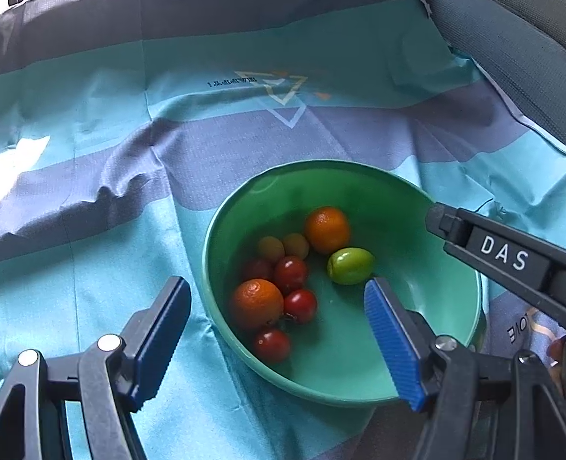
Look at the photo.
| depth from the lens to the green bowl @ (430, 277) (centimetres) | 24.4 |
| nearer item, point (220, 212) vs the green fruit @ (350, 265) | point (220, 212) |
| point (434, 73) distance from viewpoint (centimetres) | 50.2 |
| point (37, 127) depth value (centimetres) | 34.5 |
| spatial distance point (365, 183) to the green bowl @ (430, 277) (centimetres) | 10.3 |
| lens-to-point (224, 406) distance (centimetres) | 17.7 |
